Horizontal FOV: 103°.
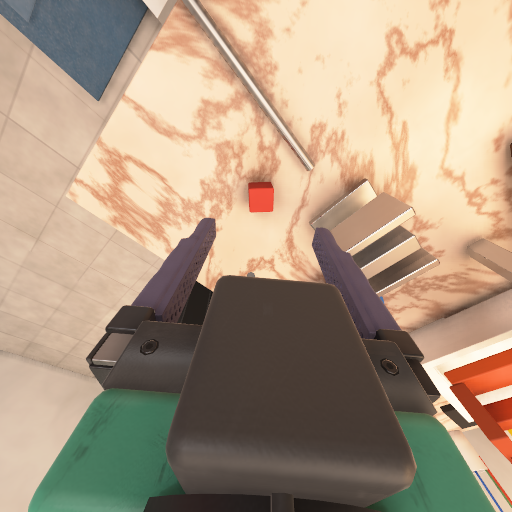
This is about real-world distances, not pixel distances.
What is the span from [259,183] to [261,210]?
3.4 centimetres

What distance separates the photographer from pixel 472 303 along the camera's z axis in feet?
1.393

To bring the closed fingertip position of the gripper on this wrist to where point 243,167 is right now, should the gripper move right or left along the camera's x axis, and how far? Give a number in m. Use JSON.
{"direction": "left", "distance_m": 0.023}

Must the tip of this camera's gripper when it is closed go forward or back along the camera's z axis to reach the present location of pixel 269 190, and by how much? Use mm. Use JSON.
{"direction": "forward", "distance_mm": 70}

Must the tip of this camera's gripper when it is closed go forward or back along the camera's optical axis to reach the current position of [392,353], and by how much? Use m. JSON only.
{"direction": "back", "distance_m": 0.107}

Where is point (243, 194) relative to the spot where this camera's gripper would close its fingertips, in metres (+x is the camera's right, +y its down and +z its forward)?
(-0.024, -0.062, 0.101)

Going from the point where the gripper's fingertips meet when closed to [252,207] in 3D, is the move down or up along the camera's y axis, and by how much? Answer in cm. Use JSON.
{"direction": "up", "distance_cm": 4.0}

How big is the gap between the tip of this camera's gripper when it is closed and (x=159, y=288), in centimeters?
9.9

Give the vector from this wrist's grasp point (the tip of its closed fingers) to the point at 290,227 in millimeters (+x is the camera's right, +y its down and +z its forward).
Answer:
(44, -23, 133)

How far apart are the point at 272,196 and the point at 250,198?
0.026 meters

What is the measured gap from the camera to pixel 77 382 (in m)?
2.103

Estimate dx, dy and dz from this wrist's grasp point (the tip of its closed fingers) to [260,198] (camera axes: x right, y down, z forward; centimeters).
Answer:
(-0.2, -4.9, 7.5)

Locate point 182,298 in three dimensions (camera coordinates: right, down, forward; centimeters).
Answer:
(-3.6, 2.1, 10.0)

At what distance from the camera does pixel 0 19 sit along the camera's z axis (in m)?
0.751

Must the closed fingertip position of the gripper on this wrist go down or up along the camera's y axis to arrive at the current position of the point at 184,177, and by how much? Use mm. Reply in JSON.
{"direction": "up", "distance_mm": 78}

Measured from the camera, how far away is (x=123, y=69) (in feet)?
2.773

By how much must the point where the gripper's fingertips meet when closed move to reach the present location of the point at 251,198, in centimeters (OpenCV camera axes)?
(-1.3, -4.9, 7.4)

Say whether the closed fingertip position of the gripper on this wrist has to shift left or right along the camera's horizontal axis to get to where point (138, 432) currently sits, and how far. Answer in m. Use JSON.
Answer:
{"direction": "left", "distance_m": 0.031}

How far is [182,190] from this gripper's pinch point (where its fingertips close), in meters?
0.153

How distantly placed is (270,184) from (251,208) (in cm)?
3.8
